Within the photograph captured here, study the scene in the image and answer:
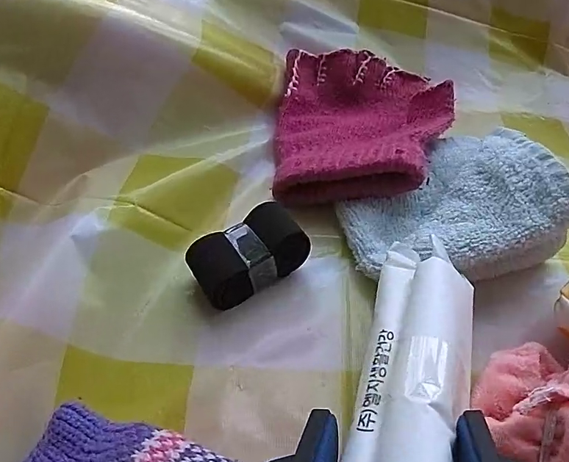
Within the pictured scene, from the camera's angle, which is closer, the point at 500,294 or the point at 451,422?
the point at 451,422

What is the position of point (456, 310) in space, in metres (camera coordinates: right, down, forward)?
(0.054, 0.025, 0.134)

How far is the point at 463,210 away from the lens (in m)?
0.185

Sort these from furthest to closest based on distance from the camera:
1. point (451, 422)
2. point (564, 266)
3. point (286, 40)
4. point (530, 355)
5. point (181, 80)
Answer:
1. point (286, 40)
2. point (181, 80)
3. point (564, 266)
4. point (530, 355)
5. point (451, 422)

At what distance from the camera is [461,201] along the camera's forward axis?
0.191 metres

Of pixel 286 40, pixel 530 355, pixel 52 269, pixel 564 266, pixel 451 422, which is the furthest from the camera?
pixel 286 40

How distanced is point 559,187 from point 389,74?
165mm

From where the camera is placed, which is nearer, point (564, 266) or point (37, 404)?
point (37, 404)

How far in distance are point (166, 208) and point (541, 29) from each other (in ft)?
1.139

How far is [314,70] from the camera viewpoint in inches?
11.50

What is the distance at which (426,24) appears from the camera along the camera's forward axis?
33.1cm

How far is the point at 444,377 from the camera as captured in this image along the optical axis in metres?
0.111

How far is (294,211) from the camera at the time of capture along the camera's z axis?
22.4 cm

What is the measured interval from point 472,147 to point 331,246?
0.301ft

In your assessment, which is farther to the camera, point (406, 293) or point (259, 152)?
point (259, 152)

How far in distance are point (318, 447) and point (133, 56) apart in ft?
0.682

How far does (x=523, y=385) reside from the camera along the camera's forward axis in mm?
126

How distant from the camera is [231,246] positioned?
184mm

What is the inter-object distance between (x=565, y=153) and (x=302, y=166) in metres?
0.195

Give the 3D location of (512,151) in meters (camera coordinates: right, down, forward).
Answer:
(0.105, -0.041, 0.194)

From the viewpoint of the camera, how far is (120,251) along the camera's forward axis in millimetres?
189

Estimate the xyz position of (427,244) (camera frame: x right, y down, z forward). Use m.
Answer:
(0.056, 0.005, 0.173)

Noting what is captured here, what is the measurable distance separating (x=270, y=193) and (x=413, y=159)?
0.246 ft
